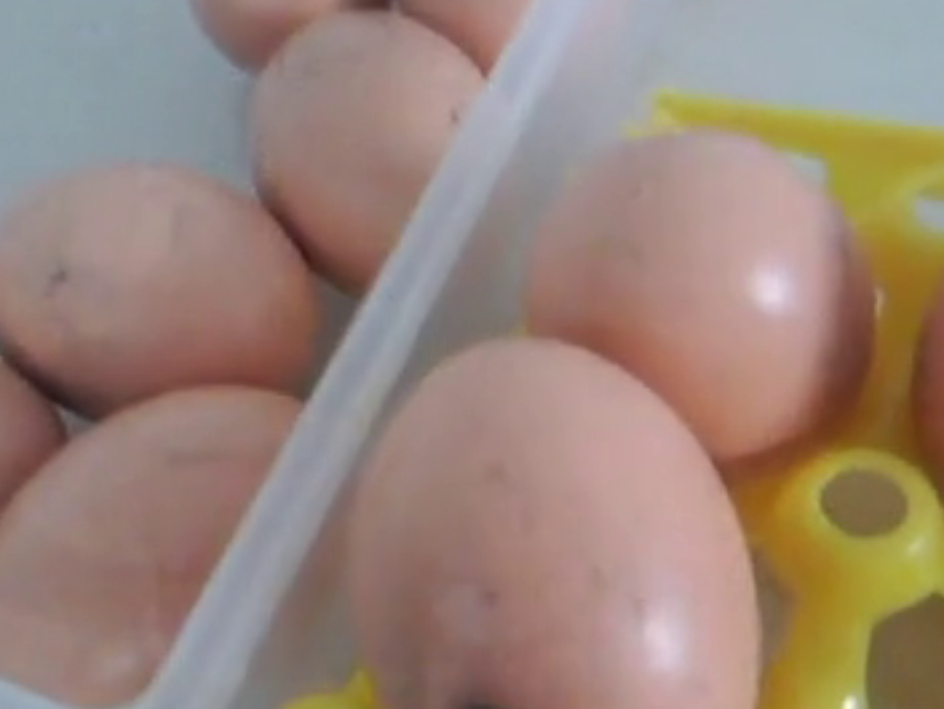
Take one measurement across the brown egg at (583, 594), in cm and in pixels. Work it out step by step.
Physical size ≈ 4.4 cm
Edge pixels: (354, 511), (754, 656)
Size in the image = sqrt((754 - 354)^2 + (656 - 511)^2) = 425 px
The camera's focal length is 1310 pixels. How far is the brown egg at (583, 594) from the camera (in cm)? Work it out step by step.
Depth = focal length * physical size / size in the image = 1310 * 4.4 / 425 = 13.6 cm
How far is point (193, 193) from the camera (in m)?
0.204
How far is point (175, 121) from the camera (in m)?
0.269
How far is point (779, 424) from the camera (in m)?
0.158
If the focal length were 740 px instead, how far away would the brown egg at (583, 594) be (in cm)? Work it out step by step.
Depth = focal length * physical size / size in the image = 740 * 4.4 / 425 = 7.7 cm
